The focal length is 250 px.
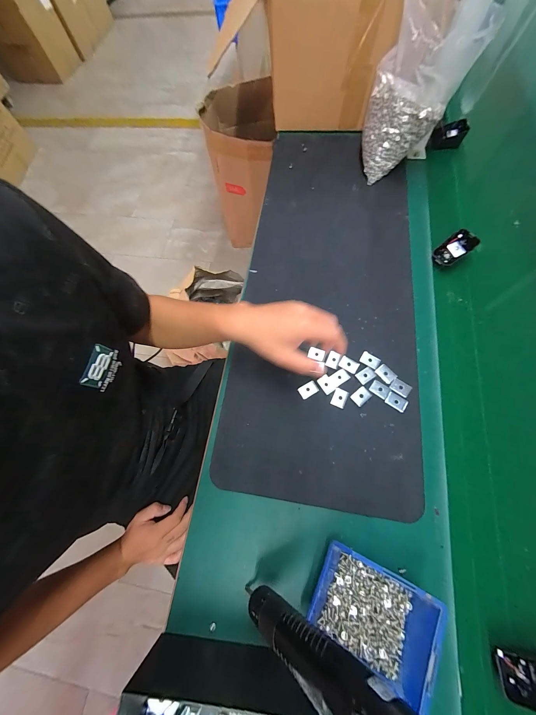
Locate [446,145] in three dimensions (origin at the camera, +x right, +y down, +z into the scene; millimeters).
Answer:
(415, -493, 593)

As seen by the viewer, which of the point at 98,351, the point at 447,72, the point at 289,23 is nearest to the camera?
the point at 98,351

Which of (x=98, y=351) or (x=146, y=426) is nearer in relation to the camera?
(x=98, y=351)

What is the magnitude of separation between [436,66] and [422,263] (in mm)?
293

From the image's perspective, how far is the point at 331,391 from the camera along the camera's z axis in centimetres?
40.2

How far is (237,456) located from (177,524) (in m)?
0.218

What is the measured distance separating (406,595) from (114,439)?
41.0 cm

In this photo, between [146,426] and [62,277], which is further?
[146,426]

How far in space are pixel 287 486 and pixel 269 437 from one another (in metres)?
0.071

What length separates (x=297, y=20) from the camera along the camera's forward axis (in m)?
0.481

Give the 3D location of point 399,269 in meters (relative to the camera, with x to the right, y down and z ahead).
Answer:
(0.247, -0.165, 0.479)

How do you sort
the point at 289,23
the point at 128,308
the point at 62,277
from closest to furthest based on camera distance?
the point at 62,277 → the point at 128,308 → the point at 289,23

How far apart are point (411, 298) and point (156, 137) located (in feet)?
7.919

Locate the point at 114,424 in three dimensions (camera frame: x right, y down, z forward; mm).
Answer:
(-200, 87, 332)

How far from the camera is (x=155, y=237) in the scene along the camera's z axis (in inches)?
61.90

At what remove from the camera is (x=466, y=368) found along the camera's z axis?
449 millimetres

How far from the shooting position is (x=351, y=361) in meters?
0.415

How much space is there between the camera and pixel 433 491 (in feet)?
1.157

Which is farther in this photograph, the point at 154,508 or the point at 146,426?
the point at 154,508

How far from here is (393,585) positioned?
30.8 centimetres

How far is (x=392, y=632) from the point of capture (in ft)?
0.962

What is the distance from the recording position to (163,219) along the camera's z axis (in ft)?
5.333

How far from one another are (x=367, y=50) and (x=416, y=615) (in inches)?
35.84
